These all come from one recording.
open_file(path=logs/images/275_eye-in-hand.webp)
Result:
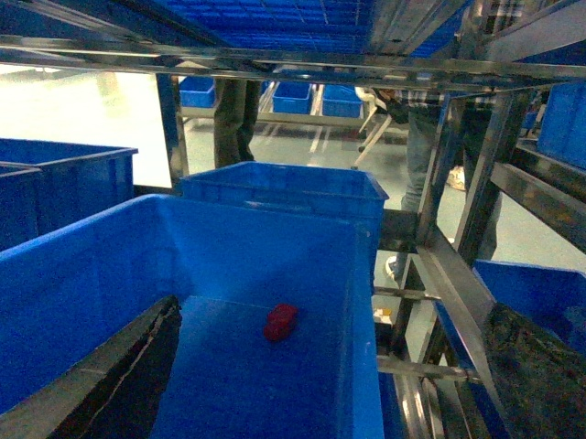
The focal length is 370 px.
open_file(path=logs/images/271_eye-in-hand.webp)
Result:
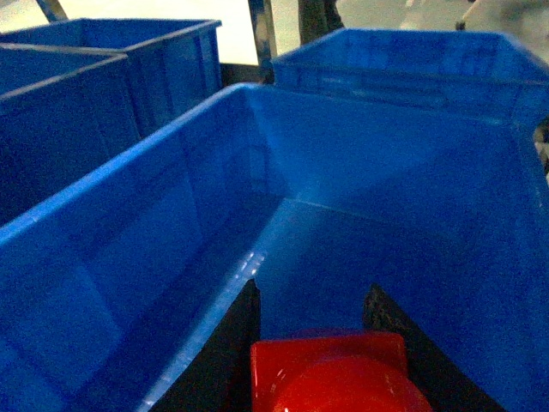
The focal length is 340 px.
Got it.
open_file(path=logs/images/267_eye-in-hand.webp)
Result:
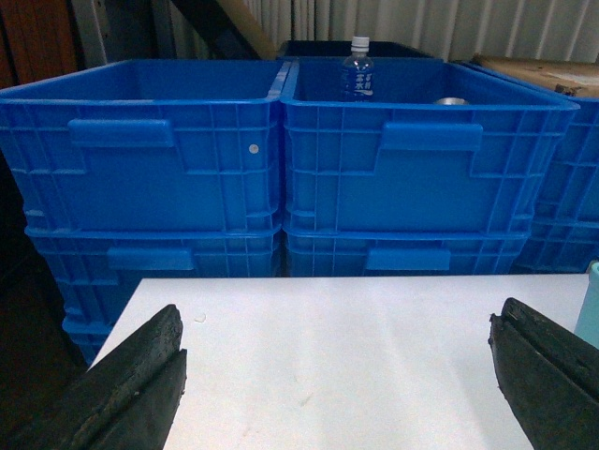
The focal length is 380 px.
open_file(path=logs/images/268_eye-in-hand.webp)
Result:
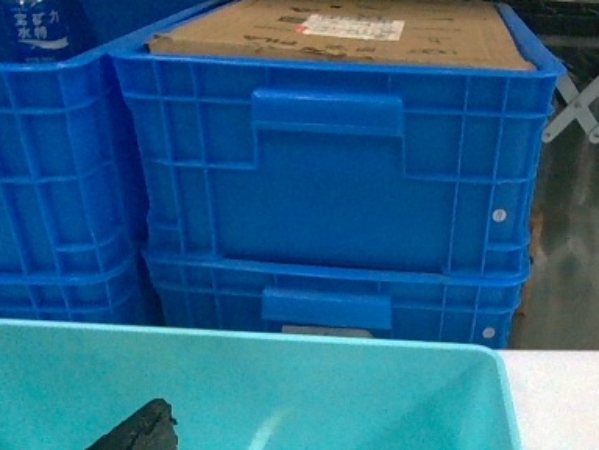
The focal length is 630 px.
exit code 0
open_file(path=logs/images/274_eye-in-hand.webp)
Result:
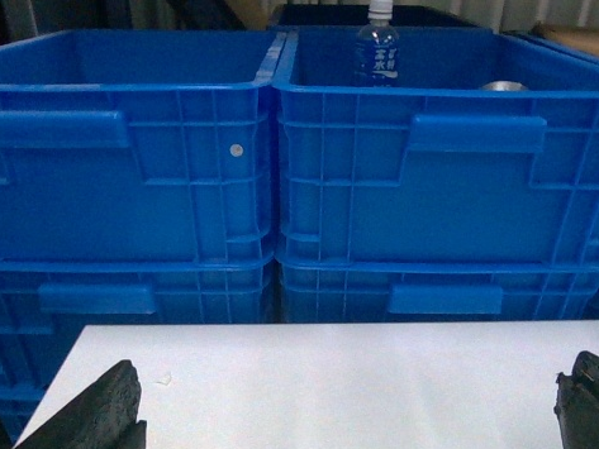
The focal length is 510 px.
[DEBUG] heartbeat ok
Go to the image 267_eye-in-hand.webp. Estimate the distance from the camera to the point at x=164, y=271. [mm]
Maybe 486 millimetres.

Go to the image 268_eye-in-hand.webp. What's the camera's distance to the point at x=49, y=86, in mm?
About 431 millimetres from the camera.

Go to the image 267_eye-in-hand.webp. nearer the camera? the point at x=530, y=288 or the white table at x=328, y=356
The white table at x=328, y=356 is nearer.

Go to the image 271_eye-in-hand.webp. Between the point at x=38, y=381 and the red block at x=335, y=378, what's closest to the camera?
Should be the red block at x=335, y=378.

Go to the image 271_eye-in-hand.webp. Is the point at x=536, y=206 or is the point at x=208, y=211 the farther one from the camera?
The point at x=208, y=211 is the farther one.

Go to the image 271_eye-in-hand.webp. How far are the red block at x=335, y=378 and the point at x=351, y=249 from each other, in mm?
Roughly 366 millimetres.

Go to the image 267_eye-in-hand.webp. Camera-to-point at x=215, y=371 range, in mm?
The camera is 355 millimetres from the point at x=215, y=371.

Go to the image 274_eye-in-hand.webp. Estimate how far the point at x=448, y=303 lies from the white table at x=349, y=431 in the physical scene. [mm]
The distance is about 167 millimetres.

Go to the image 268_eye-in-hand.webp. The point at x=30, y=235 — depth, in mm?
It's 481 millimetres away.

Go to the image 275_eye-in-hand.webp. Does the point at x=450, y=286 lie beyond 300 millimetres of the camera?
yes

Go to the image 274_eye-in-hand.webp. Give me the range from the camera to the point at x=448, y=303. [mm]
About 467 millimetres from the camera.

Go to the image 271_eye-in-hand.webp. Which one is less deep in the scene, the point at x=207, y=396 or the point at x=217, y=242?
The point at x=207, y=396 is nearer.

